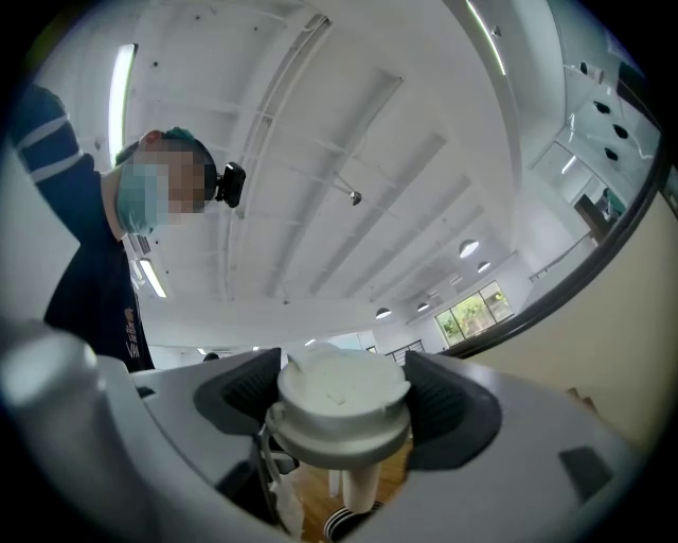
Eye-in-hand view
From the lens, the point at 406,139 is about 2.076 m away.
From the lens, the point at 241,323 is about 3.524 m away.
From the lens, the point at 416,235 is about 3.821 m away.
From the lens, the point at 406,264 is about 4.698 m away.
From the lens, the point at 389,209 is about 3.131 m away.
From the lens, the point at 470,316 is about 5.288 m away.
